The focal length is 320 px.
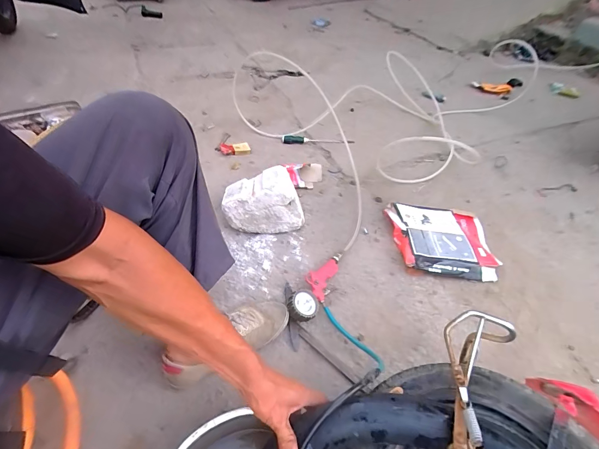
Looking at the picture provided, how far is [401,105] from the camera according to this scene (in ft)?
4.759

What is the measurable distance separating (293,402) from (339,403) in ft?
0.219

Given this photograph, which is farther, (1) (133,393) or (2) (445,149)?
(2) (445,149)

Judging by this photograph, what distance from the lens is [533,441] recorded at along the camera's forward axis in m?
0.443

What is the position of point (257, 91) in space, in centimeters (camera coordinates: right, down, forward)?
(-21.0, -66.7, 159.1)

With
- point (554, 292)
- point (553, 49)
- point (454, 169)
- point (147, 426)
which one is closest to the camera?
point (147, 426)

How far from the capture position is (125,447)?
0.559m

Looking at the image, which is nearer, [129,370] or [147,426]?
[147,426]

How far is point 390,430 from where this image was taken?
422 millimetres

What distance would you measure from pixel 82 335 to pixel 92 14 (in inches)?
90.46

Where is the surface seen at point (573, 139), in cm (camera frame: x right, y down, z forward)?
(115.4, -36.0, 134.1)

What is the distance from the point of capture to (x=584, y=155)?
1250 millimetres

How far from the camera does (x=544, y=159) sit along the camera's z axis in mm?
1220

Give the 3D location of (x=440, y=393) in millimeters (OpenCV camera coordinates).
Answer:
(213, 256, 483)

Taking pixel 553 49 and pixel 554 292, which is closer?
pixel 554 292

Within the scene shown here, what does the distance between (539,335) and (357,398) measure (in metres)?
0.595

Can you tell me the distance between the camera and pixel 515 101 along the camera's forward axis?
4.754ft

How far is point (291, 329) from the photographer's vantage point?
72.7cm

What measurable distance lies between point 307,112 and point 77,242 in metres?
1.221

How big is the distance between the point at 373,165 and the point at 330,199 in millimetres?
268

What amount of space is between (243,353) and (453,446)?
285 millimetres

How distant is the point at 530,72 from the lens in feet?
5.406

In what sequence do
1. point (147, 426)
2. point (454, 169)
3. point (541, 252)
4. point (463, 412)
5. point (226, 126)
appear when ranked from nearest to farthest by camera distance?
point (463, 412) < point (147, 426) < point (541, 252) < point (454, 169) < point (226, 126)
